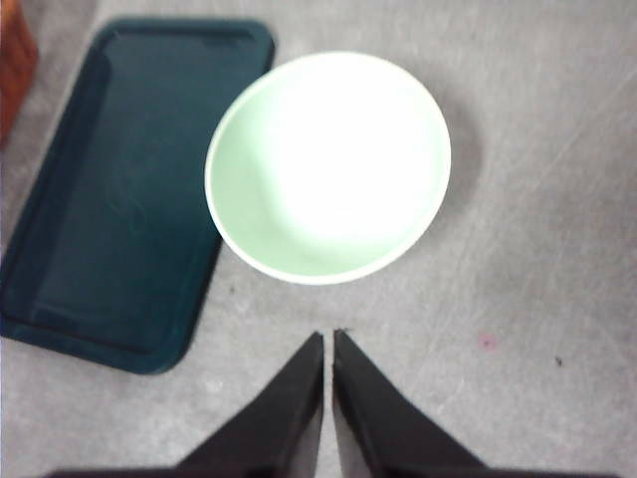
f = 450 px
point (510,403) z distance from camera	9.6 inches
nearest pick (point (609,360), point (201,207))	Point (609,360)
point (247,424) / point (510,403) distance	8.1 inches
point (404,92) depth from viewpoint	10.2 inches
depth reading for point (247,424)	3.1 inches
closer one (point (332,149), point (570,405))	Point (570,405)
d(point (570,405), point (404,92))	7.6 inches
